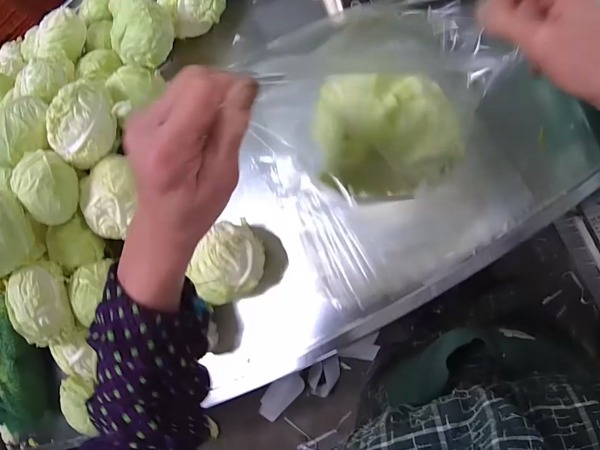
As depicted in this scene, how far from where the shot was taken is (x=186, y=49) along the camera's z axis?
2.378 feet

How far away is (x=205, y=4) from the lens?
0.618m

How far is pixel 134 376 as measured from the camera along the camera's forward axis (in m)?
0.251

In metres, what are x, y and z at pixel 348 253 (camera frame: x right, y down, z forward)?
(0.068, 0.041, 0.555)

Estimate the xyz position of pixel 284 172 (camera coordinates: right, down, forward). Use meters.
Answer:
(-0.024, -0.080, 0.593)

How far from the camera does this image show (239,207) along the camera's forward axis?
2.086ft

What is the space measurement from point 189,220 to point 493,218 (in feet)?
1.444

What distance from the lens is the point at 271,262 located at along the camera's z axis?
585 mm

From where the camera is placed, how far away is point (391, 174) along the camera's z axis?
1.082 feet

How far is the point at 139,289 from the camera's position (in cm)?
23.6

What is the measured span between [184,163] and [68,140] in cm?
46.8

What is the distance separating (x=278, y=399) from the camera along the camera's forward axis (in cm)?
133.6

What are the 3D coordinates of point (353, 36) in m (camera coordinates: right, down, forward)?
(0.081, -0.316, 0.593)

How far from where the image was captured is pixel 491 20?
0.650ft

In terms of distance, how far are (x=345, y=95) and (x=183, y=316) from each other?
0.216 metres
